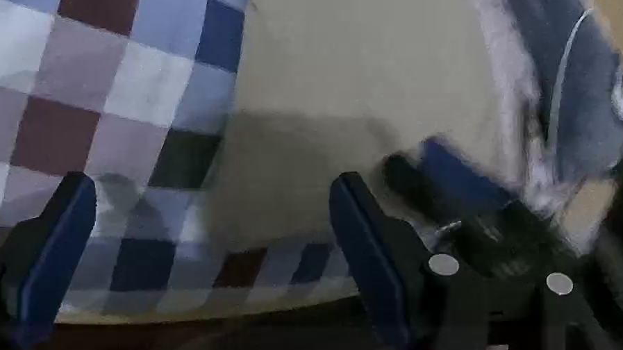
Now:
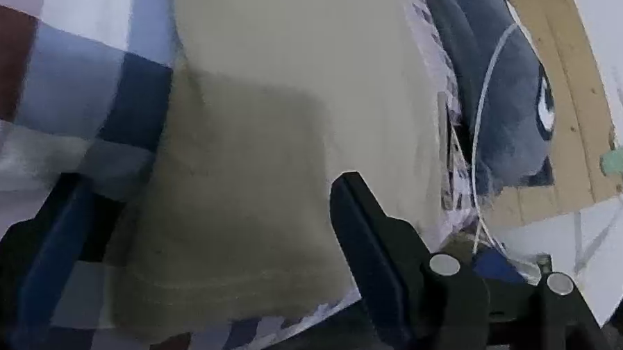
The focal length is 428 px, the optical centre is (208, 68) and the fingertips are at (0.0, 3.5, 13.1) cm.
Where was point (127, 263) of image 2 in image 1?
[211, 186]
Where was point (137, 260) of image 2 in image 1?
[218, 183]
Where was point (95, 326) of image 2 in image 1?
[179, 234]
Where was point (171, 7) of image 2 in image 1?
out of view
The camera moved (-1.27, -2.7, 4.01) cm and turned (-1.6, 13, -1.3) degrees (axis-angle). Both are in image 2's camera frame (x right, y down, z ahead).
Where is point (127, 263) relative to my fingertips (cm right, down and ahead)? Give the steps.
Match in image 1: (211, 186)
Lens distortion: too large to triangulate
Depth by eye ≈ 12.0 cm
Right of the camera ≈ -2.5 cm
Down from the camera ≈ 6.0 cm
From the fingertips = (right, down, depth) - fingertips = (-2.5, 6.0, 12.0) - (0.0, 3.5, 13.1) = (-2.5, 2.5, -1.1) cm
Would the fingertips close on that exact spot? no
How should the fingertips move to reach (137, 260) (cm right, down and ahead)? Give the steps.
Match in image 1: (218, 183)
Lens distortion: too large to triangulate
Depth by eye ≈ 11.7 cm
Right of the camera ≈ -2.1 cm
Down from the camera ≈ 5.7 cm
From the fingertips = (right, down, depth) - fingertips = (-2.1, 5.7, 11.7) - (0.0, 3.5, 13.1) = (-2.1, 2.2, -1.4) cm
Would the fingertips close on that exact spot? maybe
